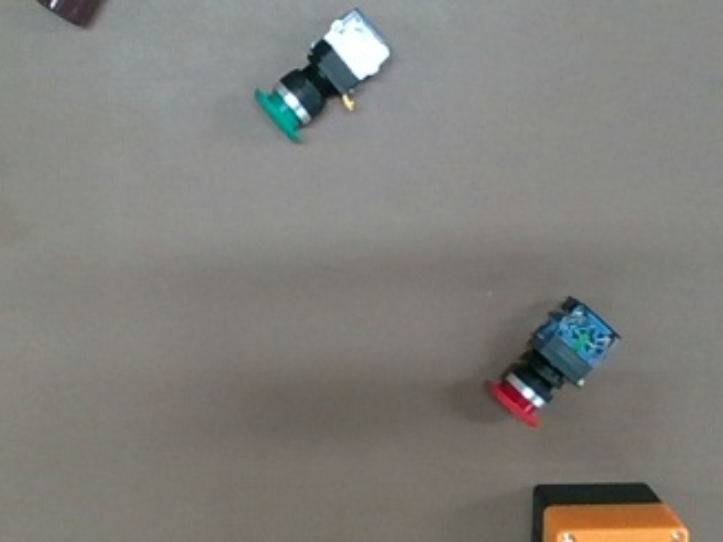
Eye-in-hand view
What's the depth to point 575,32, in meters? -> About 0.511 meters
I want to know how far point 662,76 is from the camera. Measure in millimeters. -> About 517 millimeters
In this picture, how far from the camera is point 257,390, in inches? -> About 21.5 inches
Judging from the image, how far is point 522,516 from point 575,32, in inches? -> About 12.1 inches
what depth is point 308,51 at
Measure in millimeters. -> About 508 millimeters
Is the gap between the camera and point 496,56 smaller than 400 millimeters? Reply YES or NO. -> NO
